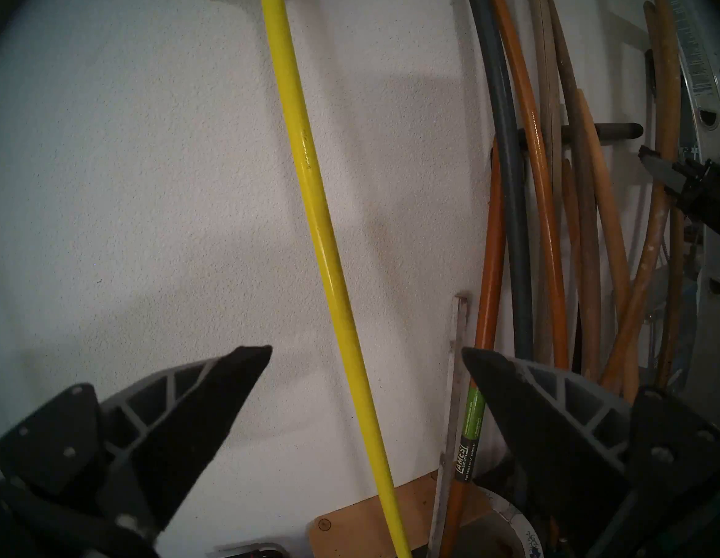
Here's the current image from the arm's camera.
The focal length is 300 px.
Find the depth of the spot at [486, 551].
Approximately 58.9 centimeters.

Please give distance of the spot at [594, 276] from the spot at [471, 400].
I get 29.1 centimeters.

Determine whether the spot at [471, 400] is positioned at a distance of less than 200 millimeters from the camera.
No.

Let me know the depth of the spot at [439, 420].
About 60.8 centimeters.

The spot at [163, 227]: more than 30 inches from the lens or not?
No.

